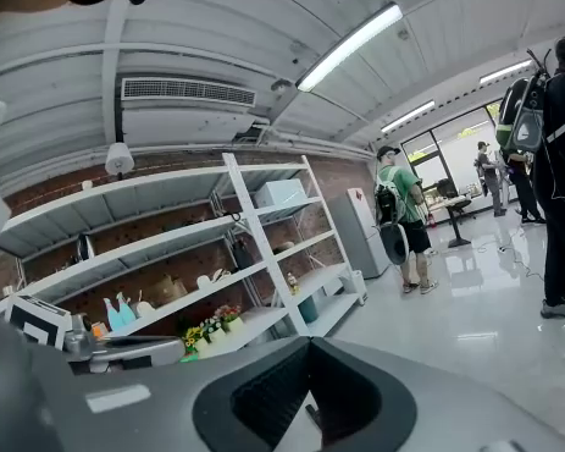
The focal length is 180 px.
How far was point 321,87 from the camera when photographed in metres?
2.299

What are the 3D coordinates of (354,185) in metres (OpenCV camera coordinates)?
(1.687, -1.015, 4.218)

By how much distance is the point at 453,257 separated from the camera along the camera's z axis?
191.5cm

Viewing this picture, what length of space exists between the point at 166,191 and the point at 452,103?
5.646 meters

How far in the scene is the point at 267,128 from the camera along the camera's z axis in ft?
7.710

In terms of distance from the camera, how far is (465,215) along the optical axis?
10.838 ft

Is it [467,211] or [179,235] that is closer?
[179,235]

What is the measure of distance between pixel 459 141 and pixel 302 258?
4.743m

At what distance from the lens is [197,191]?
1719 millimetres

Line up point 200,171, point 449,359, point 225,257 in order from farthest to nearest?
point 225,257 → point 200,171 → point 449,359

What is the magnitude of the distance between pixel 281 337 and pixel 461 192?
5171mm

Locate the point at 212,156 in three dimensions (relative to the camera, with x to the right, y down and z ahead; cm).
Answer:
(-86.6, -85.6, 226.6)

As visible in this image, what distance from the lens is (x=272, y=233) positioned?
2.345 m

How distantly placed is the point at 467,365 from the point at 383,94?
385.7 centimetres

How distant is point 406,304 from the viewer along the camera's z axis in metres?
1.519

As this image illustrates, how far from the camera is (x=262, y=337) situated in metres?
1.746

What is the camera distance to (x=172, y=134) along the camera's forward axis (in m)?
1.771

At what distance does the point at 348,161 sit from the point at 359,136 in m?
0.701

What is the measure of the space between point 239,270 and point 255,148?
73.39 inches

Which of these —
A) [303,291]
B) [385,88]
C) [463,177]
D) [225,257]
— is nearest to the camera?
[303,291]

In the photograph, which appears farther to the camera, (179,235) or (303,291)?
(303,291)

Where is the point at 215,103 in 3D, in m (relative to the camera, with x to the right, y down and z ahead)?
(-0.695, -1.229, 1.724)

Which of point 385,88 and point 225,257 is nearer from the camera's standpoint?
point 225,257
